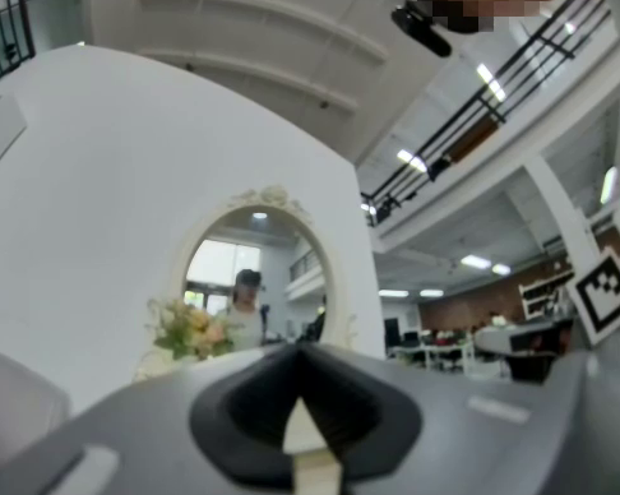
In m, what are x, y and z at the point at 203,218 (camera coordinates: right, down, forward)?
(-0.313, -0.086, 0.513)

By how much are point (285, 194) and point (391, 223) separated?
8.837 ft

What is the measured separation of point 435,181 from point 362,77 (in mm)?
3293

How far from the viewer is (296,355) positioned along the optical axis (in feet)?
0.331

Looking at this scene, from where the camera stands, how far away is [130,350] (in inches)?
12.34

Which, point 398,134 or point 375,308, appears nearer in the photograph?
point 375,308

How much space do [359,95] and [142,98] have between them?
4906mm

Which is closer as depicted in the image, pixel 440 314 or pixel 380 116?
pixel 380 116

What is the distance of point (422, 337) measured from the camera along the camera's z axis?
485.3 centimetres

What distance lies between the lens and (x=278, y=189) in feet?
2.134

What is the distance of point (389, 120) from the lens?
3.400 m

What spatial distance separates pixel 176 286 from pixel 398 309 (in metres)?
6.466

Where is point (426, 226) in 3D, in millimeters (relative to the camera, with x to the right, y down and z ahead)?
(1605, -290, 2432)

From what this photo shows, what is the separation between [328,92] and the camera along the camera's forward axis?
378.9 centimetres

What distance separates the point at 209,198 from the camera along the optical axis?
561 mm

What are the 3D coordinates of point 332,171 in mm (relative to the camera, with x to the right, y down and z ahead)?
(117, -388, 941)

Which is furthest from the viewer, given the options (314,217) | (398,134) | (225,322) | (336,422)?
(398,134)

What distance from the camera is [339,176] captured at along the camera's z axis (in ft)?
3.137

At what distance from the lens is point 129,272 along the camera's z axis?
37.9 centimetres

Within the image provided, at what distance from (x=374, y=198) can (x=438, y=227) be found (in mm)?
1634

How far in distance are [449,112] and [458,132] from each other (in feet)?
8.129

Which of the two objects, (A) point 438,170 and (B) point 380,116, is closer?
(A) point 438,170

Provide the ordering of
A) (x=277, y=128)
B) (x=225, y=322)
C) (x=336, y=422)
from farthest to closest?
(x=277, y=128), (x=225, y=322), (x=336, y=422)
